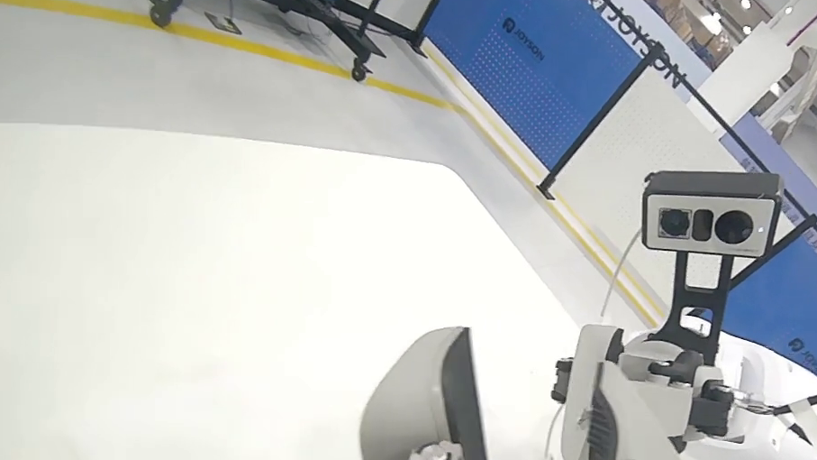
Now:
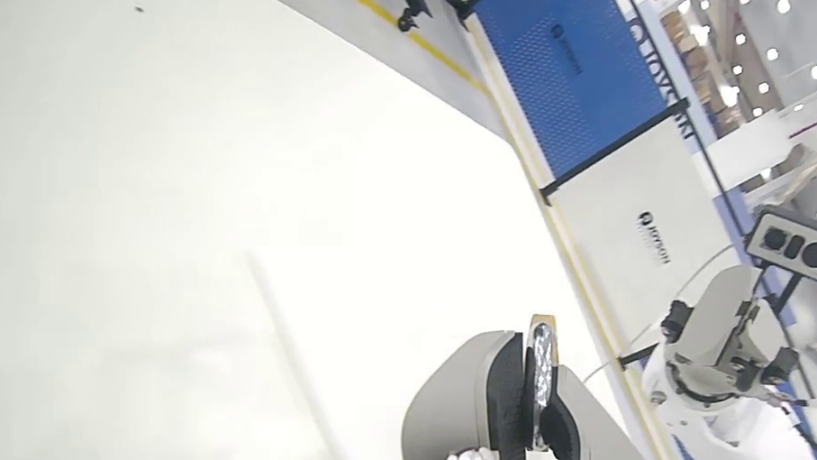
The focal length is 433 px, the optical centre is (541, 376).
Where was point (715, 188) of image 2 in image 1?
[718, 127]
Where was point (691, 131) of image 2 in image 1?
[678, 77]
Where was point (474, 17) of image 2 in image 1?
[427, 41]
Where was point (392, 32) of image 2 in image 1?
[348, 85]
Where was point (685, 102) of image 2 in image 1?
[659, 49]
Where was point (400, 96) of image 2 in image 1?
[279, 168]
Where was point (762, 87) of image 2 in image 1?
[744, 4]
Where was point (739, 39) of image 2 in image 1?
out of view
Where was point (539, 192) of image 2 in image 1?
[536, 189]
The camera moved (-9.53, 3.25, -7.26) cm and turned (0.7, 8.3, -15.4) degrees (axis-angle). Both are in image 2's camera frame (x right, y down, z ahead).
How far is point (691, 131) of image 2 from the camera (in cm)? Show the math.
Match in image 1: (678, 77)
Lens distortion: too large to triangulate
Estimated depth ≈ 277.4 cm
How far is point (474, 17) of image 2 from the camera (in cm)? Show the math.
Match in image 1: (427, 41)
Lens distortion: too large to triangulate
Estimated depth ≈ 299.4 cm
